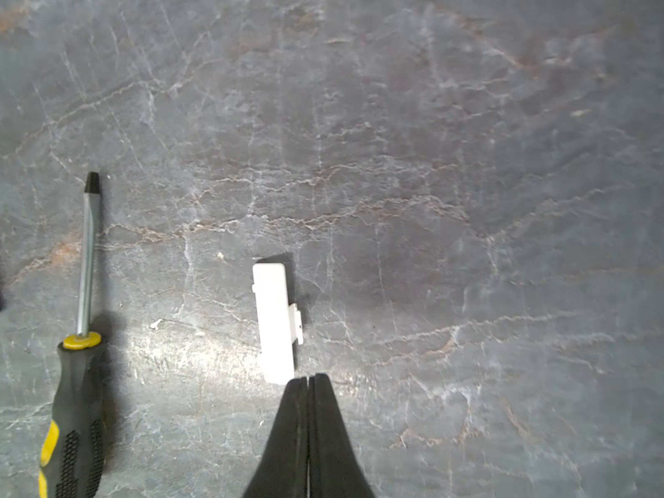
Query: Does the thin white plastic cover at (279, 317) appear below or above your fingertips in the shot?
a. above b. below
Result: a
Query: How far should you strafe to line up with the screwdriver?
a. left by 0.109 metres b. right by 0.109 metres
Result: a
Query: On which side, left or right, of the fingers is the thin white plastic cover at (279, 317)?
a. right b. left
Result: b
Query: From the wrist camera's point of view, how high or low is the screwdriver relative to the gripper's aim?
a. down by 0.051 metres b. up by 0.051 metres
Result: a
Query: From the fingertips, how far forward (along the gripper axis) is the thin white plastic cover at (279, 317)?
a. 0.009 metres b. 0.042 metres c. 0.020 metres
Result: b
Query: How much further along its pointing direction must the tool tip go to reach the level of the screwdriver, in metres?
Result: 0.010 metres.
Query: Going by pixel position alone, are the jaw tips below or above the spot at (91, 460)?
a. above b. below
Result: a
